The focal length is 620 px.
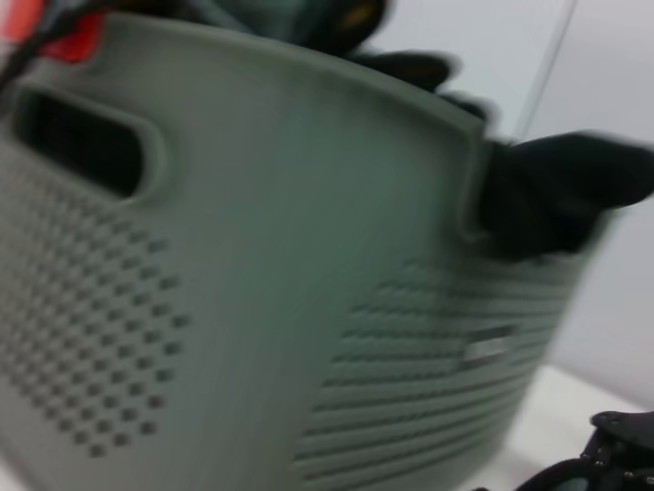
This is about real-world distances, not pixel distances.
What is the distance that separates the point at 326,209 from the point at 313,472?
114 mm

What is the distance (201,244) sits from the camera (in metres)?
0.215

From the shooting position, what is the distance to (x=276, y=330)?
0.218 meters

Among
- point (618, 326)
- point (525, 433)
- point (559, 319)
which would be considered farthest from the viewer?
point (618, 326)

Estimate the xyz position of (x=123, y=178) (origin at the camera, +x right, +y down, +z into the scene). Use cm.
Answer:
(-7.6, -2.7, 24.3)

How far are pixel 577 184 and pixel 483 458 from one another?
22.2 cm

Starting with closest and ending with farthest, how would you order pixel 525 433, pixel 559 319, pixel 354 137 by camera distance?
pixel 354 137 → pixel 559 319 → pixel 525 433

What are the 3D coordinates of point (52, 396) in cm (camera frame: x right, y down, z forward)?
(-11.1, 6.1, 26.1)

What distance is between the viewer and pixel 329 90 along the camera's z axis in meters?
0.195

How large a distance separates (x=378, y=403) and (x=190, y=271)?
109 mm

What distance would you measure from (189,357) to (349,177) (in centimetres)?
8.5

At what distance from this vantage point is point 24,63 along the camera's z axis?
229mm

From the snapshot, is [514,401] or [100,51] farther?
[514,401]

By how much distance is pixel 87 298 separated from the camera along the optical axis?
0.249 metres

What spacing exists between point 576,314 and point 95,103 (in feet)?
2.483

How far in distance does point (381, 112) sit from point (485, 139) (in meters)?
0.055

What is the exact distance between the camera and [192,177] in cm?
21.4

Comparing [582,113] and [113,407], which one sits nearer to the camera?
[113,407]

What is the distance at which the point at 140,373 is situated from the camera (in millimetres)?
232

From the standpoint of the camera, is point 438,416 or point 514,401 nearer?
point 438,416

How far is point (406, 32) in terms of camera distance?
89.6 centimetres

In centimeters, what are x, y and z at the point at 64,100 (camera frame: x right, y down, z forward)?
(-10.2, -5.9, 25.2)

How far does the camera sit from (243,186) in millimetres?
206
